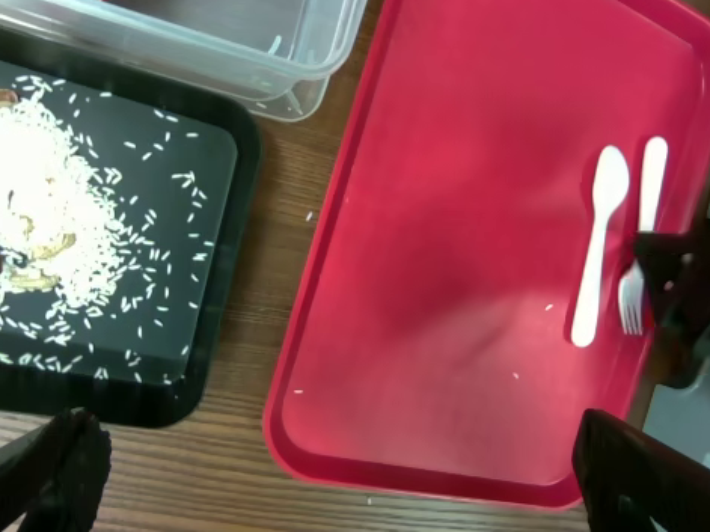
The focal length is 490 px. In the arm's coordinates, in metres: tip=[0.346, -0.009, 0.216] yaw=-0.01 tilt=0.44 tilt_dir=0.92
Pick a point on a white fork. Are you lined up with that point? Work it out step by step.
White fork: at (657, 148)
Going straight down, the gripper lands at: (242, 278)
Gap right in the image: about 0.324 m
Gap up in the image: about 0.094 m
Image right, in the arm's axes = (cos(yaw), sin(yaw)) = (cos(-0.01), sin(-0.01)) = (1.000, -0.010)
Image up, in the arm's axes = (-sin(yaw), cos(yaw)) = (0.010, 1.000)
Move = gap right * image right + gap up * image up = 0.324 * (1.000, -0.010) + 0.094 * (0.010, 1.000) = (0.325, 0.091) m
New position = tip + move = (0.346, -0.009) + (0.325, 0.091) = (0.671, 0.082) m
Length of the move = sqrt(0.325^2 + 0.091^2) = 0.337 m
Lined up (within 0.02 m)? 0.337 >= 0.02, so no
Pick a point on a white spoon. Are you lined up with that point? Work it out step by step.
White spoon: at (609, 187)
Going straight down, the gripper lands at: (242, 278)
Gap right in the image: about 0.278 m
Gap up in the image: about 0.063 m
Image right, in the arm's axes = (cos(yaw), sin(yaw)) = (cos(-0.01), sin(-0.01)) = (1.000, -0.010)
Image up, in the arm's axes = (-sin(yaw), cos(yaw)) = (0.010, 1.000)
Move = gap right * image right + gap up * image up = 0.278 * (1.000, -0.010) + 0.063 * (0.010, 1.000) = (0.279, 0.060) m
New position = tip + move = (0.346, -0.009) + (0.279, 0.060) = (0.625, 0.051) m
Length of the move = sqrt(0.279^2 + 0.060^2) = 0.285 m
Lined up (within 0.02 m)? 0.285 >= 0.02, so no
